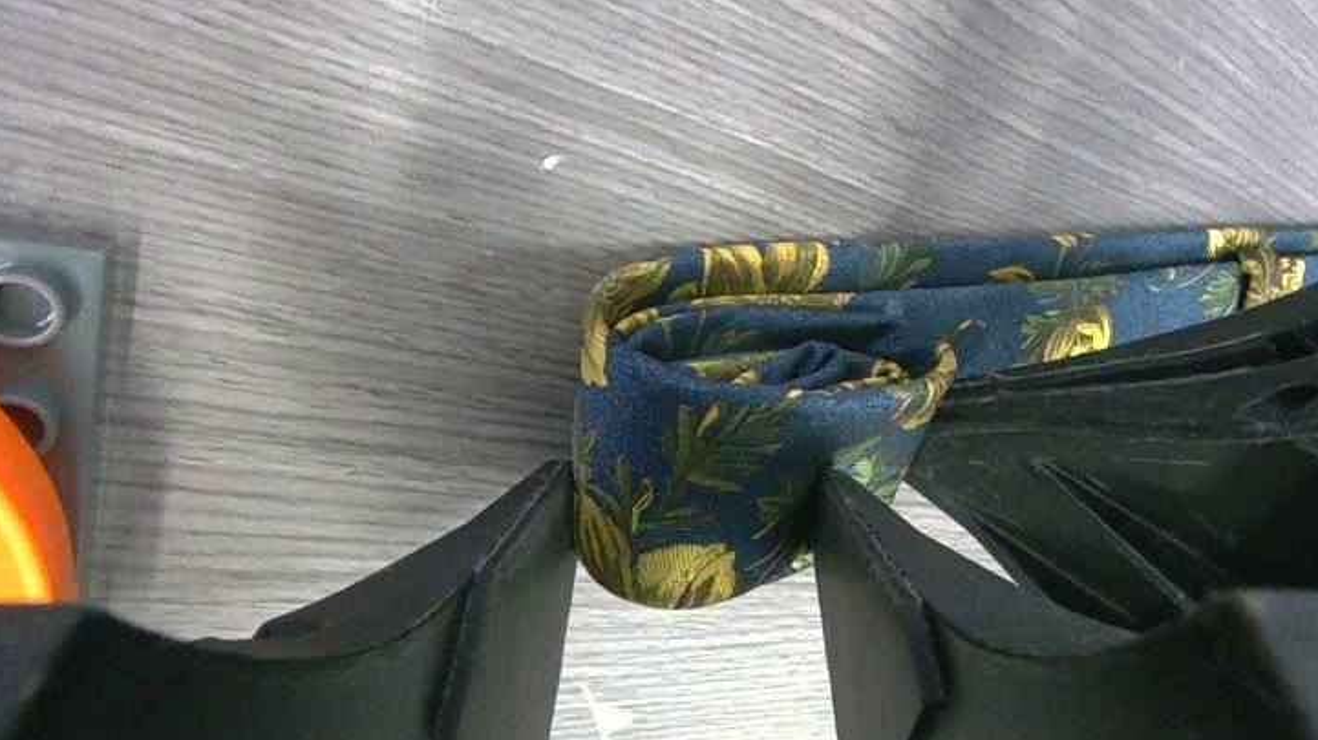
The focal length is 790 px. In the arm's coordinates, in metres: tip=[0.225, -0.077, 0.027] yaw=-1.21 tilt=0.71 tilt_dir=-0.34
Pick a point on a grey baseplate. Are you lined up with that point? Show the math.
Grey baseplate: at (19, 282)
Going straight down, the gripper lands at: (692, 477)
Gap right in the picture: about -0.091 m
Gap up in the picture: about 0.048 m
Picture right, in the arm's axes = (cos(yaw), sin(yaw)) = (cos(-1.21), sin(-1.21)) = (0.353, -0.936)
Picture up, in the arm's axes = (-sin(yaw), cos(yaw)) = (0.936, 0.353)
Move = gap right * picture right + gap up * picture up = -0.091 * (0.353, -0.936) + 0.048 * (0.936, 0.353) = (0.013, 0.102) m
Goal = tip + move = (0.225, -0.077) + (0.013, 0.102) = (0.238, 0.025) m
Distance to move = sqrt(0.013^2 + 0.102^2) = 0.103 m
Lined up (within 0.02 m)? 0.103 >= 0.02, so no
